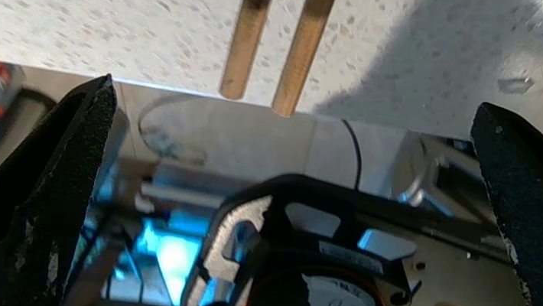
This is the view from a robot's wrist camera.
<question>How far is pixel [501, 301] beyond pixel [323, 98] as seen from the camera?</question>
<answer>0.128 m</answer>
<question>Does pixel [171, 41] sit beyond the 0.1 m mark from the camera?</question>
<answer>yes</answer>
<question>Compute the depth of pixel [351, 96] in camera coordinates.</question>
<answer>0.202 m</answer>
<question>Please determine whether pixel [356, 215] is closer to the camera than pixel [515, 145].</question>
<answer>no</answer>
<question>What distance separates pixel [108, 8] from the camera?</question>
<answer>0.182 m</answer>
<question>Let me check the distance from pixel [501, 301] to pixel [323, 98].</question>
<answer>0.215 m</answer>
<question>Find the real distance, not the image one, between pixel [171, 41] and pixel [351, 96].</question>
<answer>0.075 m</answer>
